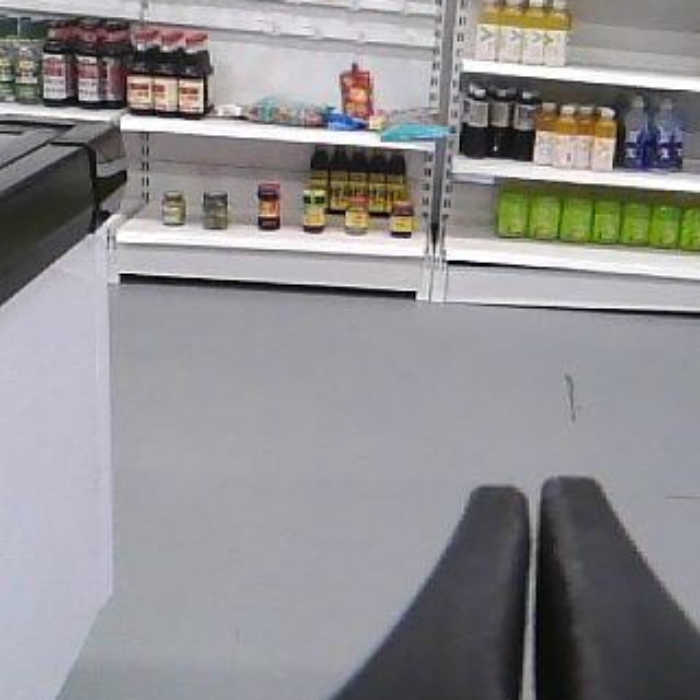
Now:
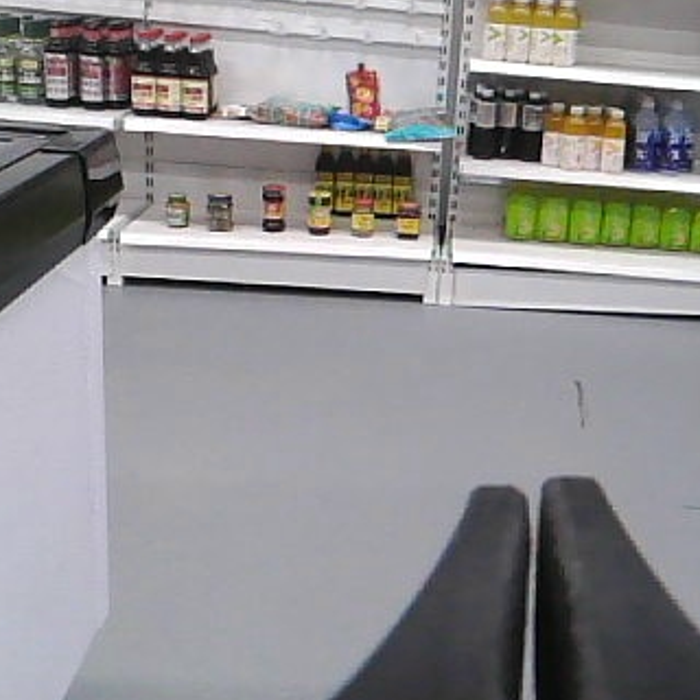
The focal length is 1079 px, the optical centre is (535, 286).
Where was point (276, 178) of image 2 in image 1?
[271, 177]
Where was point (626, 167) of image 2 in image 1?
[616, 166]
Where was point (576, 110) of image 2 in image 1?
[567, 109]
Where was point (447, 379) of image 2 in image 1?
[440, 374]
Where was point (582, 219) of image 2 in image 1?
[574, 217]
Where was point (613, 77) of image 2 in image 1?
[604, 77]
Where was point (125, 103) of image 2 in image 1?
[122, 103]
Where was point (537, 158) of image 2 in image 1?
[528, 157]
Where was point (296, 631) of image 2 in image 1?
[292, 615]
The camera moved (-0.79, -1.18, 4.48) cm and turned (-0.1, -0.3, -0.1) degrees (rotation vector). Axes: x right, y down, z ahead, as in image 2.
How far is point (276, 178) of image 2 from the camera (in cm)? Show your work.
Match in image 1: (271, 177)
Lens distortion: small
Corrected for the turn = (271, 177) rotated by (0.1, 0.3, 0.1) degrees = (277, 175)
Parallax in y = 175 - 178 = -3 px, too small to triangulate
Depth by eye: about 335.3 cm
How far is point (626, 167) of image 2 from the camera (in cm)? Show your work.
Match in image 1: (616, 166)
Lens distortion: small
Corrected for the turn = (616, 166) rotated by (0.1, 0.3, 0.1) degrees = (622, 164)
Parallax in x = 622 - 626 = -4 px, too small to triangulate
Depth by eye: about 323.6 cm
